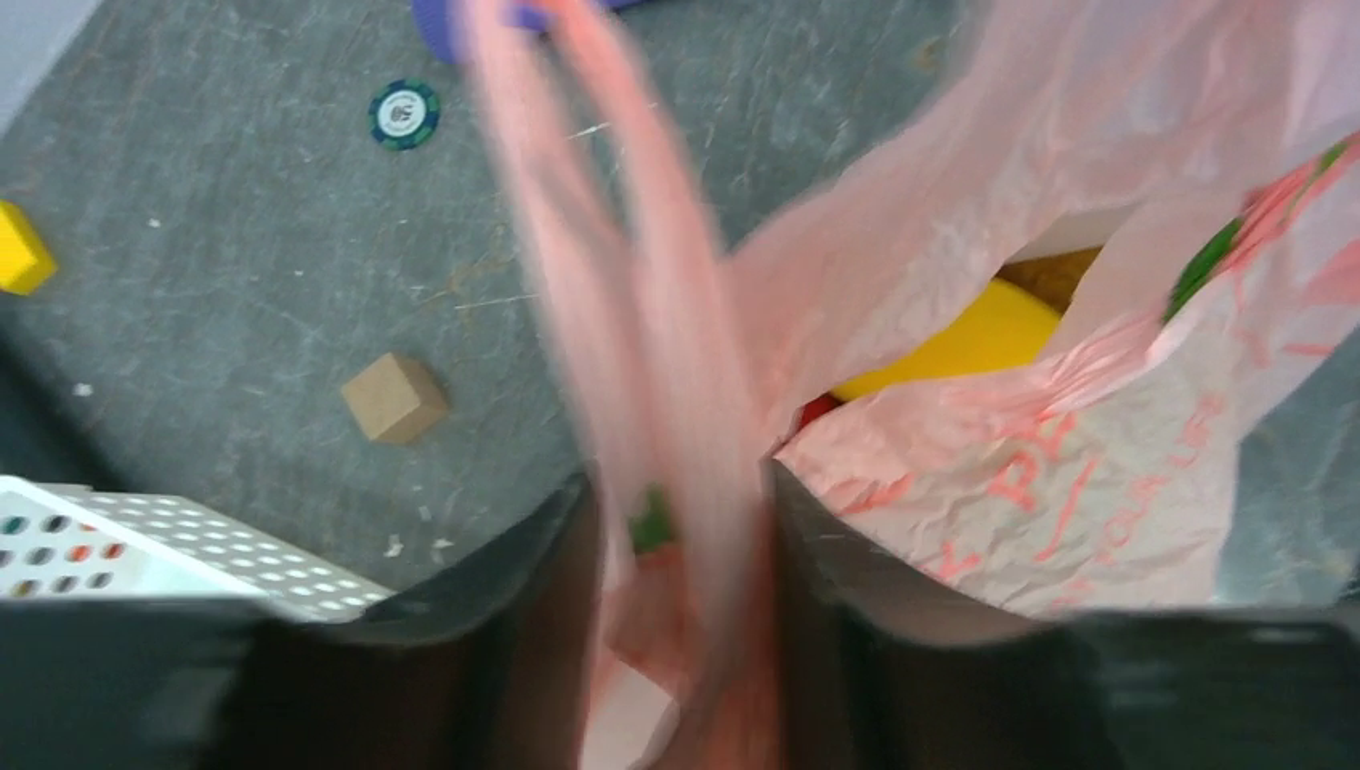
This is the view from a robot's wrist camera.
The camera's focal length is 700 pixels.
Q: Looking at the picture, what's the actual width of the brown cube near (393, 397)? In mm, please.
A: Approximately 39 millimeters
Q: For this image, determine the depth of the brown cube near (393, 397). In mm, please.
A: Approximately 315 millimeters
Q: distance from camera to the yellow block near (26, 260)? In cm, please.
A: Approximately 37.4 centimeters
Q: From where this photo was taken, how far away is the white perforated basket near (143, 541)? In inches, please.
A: Approximately 10.3 inches
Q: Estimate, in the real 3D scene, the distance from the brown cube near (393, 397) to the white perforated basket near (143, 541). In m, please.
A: Approximately 0.106 meters
